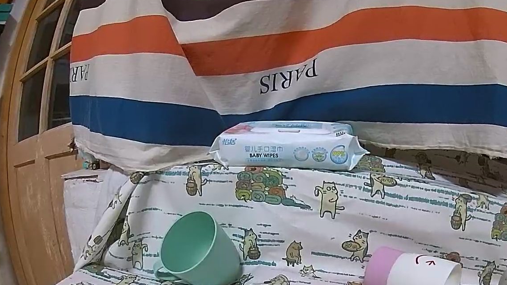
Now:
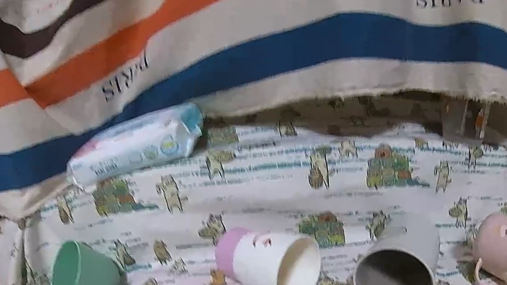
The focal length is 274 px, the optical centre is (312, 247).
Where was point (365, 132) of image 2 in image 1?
[487, 190]
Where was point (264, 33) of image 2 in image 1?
[430, 82]
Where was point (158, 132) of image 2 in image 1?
[329, 139]
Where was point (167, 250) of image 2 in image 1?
[300, 253]
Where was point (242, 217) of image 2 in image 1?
[388, 240]
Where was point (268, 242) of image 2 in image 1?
[431, 263]
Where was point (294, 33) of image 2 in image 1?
[454, 90]
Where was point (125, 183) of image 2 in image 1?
[281, 175]
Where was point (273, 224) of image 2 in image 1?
[410, 253]
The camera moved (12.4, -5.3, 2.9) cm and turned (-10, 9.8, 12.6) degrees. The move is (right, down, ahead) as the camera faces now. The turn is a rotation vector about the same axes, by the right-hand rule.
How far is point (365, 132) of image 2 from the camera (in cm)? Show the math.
In image 1: (487, 190)
Lens distortion: too large to triangulate
Estimated depth ≈ 39.6 cm
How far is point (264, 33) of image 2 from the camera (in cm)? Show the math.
In image 1: (430, 82)
Lens distortion: too large to triangulate
Estimated depth ≈ 27.4 cm
